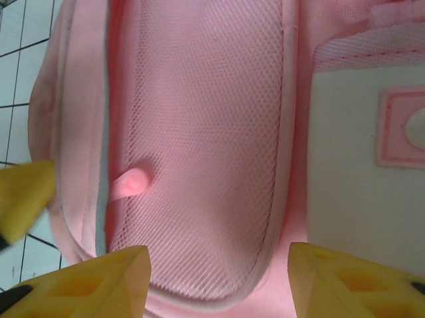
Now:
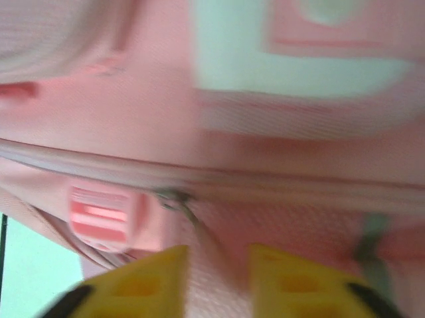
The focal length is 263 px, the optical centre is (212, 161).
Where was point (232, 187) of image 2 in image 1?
out of view
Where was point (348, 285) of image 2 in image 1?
on the gripper
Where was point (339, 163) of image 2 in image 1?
out of view
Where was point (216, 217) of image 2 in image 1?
out of view
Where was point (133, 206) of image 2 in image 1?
out of view
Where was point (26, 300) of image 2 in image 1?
out of view
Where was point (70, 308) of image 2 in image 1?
on the gripper
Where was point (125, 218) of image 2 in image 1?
out of view
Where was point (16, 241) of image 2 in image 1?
out of view
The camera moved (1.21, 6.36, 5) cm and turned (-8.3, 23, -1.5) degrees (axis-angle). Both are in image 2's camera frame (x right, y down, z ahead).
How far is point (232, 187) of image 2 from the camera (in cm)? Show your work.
Match in image 1: out of view, so can't triangulate
Depth by eye ≈ 10.8 cm
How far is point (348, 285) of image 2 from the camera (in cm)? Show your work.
Match in image 1: it moves with the camera, so can't triangulate
Depth by eye ≈ 6.9 cm
